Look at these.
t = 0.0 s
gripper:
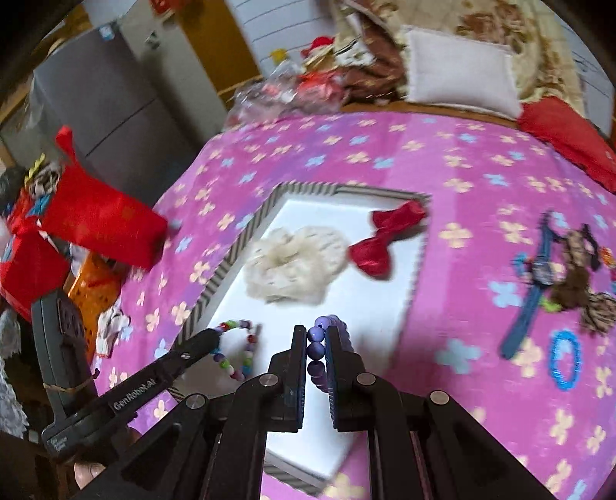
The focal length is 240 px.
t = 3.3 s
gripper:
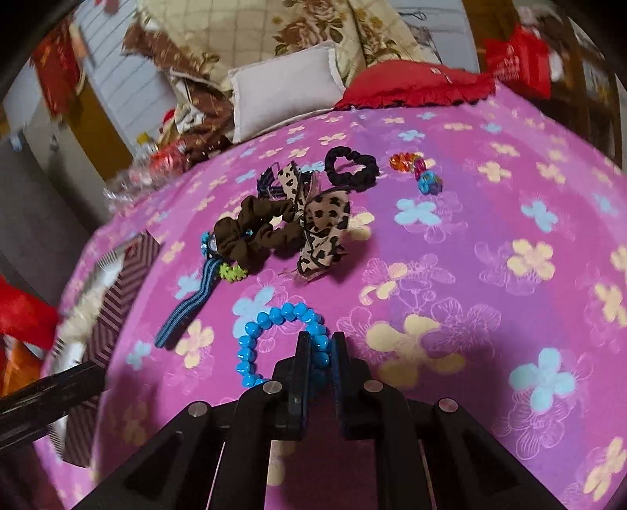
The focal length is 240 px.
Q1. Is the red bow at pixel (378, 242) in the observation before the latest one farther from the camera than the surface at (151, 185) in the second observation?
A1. no

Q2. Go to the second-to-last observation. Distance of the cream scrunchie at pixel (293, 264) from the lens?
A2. 0.258 m

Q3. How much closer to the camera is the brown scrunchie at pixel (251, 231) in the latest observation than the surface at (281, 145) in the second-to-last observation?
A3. 0.348 m

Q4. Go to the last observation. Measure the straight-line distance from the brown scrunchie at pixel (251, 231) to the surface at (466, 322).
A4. 0.157 m

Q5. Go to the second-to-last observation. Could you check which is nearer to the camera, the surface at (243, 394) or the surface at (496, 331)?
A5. the surface at (243, 394)

